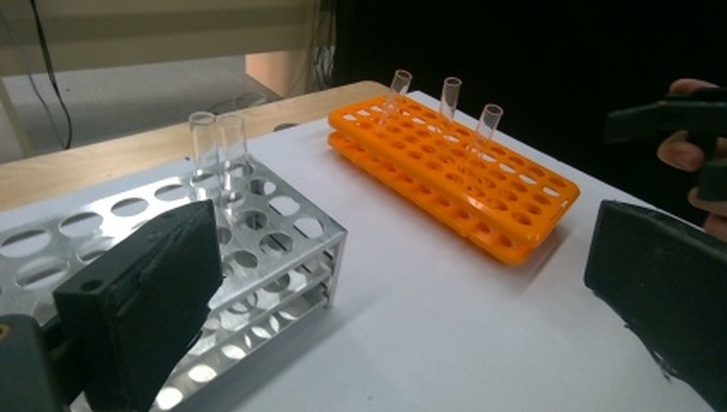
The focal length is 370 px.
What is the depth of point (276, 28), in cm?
163.9
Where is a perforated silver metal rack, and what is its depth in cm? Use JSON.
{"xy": [282, 239], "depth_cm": 20.9}
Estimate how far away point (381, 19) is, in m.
1.365
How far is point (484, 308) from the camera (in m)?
0.289
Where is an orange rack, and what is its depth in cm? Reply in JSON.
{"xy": [487, 193], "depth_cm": 32.6}
